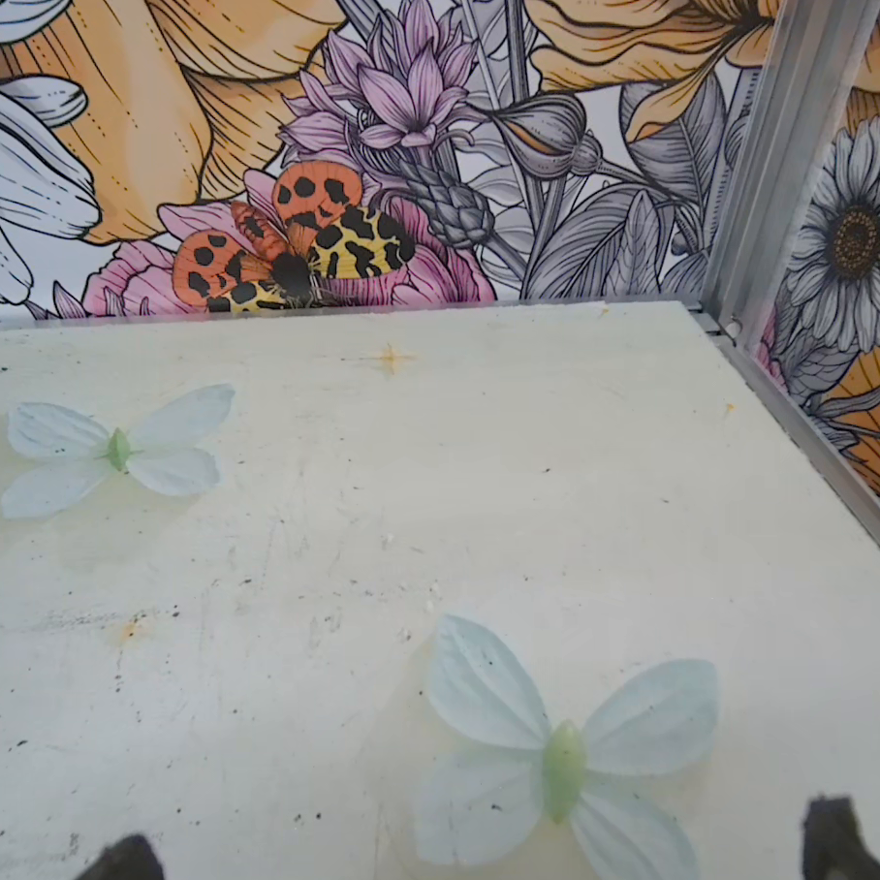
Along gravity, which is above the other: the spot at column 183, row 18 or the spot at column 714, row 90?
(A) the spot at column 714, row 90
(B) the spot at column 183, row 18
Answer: (B)
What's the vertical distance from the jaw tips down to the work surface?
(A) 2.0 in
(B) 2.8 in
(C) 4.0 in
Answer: (C)
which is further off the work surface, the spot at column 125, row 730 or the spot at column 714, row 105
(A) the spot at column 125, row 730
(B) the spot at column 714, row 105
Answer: (B)
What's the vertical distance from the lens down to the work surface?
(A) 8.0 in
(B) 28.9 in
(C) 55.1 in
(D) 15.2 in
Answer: (A)
